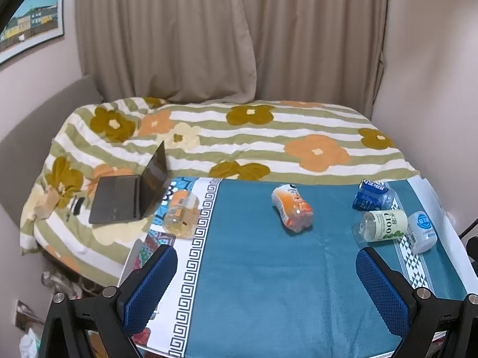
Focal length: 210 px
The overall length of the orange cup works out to 9.7 cm.
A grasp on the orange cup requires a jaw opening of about 5.5 cm.
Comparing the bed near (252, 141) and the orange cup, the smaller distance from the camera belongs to the orange cup.
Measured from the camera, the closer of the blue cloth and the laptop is the blue cloth.
